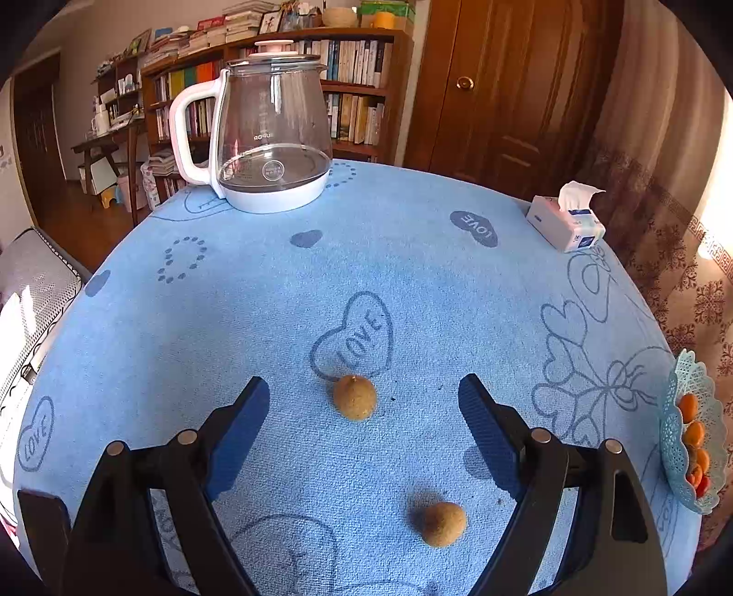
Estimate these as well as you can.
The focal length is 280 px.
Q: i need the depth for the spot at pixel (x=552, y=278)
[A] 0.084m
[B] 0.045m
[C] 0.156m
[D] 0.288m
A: [D] 0.288m
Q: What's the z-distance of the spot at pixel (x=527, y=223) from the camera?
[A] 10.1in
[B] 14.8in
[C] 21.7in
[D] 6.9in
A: [B] 14.8in
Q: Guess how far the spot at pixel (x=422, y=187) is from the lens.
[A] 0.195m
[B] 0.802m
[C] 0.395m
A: [C] 0.395m
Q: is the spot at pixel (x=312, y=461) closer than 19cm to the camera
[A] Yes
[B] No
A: [A] Yes
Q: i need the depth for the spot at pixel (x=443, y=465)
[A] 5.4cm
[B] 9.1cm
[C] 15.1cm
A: [C] 15.1cm
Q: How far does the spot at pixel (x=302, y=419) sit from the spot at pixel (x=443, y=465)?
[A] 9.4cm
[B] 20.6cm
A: [A] 9.4cm
